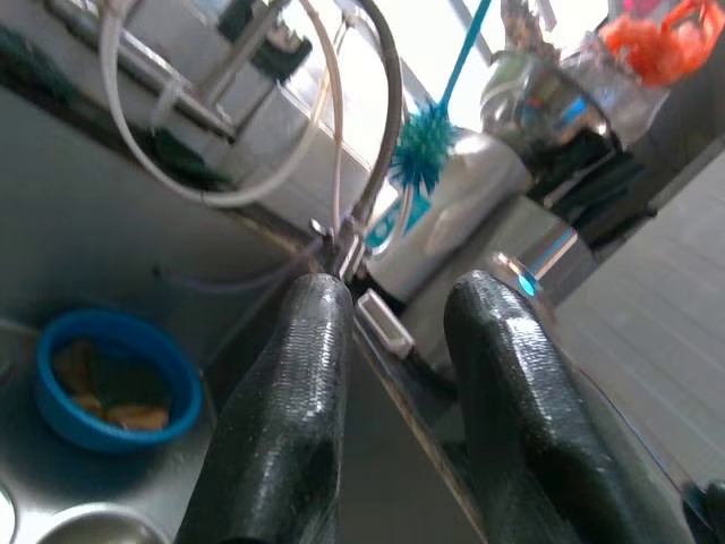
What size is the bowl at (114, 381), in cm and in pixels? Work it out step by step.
True size: about 15.6 cm
Opposite edges: (37, 381), (198, 381)
Size in the image = 198 - 37 = 161 px
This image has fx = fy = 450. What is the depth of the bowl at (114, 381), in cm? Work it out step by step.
Depth = focal length * true size / size in the image = 450 * 15.6 / 161 = 43.6 cm
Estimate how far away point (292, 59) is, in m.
0.490
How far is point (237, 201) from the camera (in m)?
0.486
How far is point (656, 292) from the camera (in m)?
0.688
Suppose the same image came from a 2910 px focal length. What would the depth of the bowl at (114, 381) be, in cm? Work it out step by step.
Depth = focal length * true size / size in the image = 2910 * 15.6 / 161 = 282.0 cm
